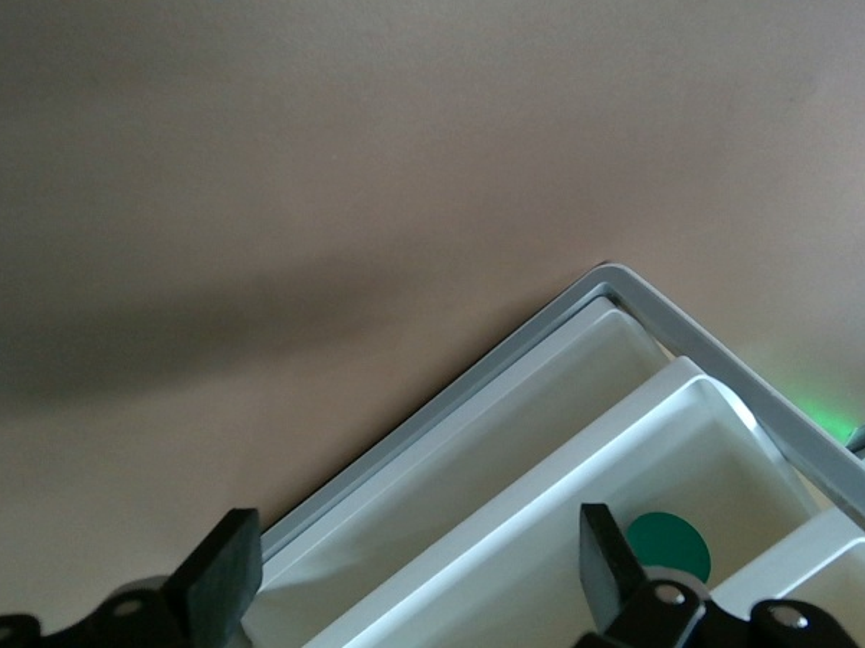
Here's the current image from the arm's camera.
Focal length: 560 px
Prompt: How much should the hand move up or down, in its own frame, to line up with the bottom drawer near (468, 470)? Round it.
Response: Go 3 centimetres down.

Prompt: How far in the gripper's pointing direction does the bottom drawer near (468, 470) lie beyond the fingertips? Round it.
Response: Around 11 centimetres to go.

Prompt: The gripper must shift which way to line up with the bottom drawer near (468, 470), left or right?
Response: The bottom drawer near (468, 470)? right.

